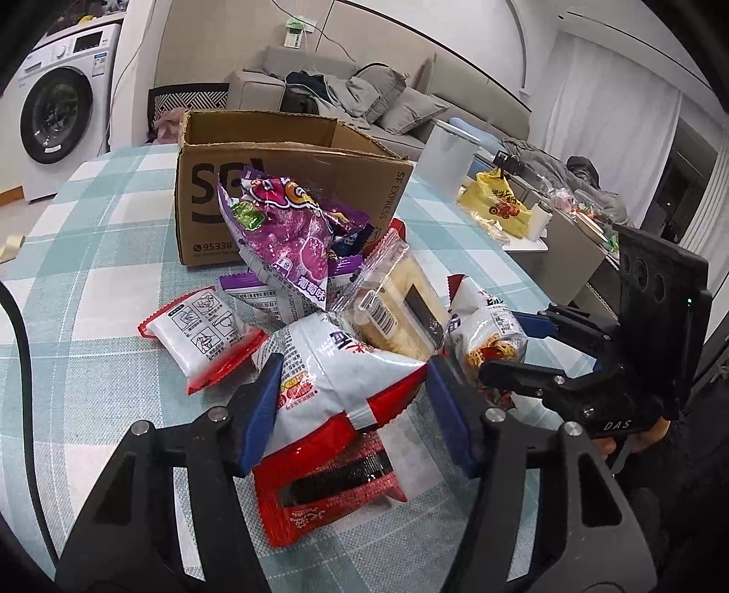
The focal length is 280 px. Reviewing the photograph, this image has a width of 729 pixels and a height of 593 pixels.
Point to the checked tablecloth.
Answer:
(91,256)

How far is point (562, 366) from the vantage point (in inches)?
12.64

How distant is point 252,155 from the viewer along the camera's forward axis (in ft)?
0.68

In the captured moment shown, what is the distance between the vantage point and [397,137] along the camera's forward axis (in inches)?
70.52

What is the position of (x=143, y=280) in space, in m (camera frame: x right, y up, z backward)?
(-0.217, 0.004, -0.227)

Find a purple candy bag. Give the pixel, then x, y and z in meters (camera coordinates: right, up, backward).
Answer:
(283, 228), at (-0.045, 0.035, -0.167)

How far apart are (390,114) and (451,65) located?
4.126 feet

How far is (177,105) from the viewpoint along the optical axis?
148.3 cm

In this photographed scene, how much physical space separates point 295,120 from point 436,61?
8.605ft

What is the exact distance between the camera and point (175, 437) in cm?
6.4

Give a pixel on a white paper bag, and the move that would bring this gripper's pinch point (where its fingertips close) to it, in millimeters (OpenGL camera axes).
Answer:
[449,160], offset (310, 450, -703)

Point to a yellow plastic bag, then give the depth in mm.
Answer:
(497, 210), 965 mm

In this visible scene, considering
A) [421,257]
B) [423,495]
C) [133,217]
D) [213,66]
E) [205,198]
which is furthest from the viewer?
[213,66]

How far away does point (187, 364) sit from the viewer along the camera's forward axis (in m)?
0.16

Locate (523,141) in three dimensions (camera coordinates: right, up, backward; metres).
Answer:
(1.954, 1.683, -2.539)

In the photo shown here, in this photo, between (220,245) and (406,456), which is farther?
(220,245)

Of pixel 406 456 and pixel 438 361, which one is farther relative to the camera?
pixel 406 456

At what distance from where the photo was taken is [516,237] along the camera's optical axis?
101.8 centimetres

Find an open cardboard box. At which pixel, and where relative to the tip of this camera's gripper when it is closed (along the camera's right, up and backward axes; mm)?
(334, 171), offset (-21, 145, -126)

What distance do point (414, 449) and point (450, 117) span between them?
3001 mm

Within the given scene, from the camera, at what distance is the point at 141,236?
26.7 cm

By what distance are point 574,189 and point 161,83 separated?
3.80 m

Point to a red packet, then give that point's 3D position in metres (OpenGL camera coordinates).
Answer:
(328,484), at (-0.016, -0.113, -0.129)
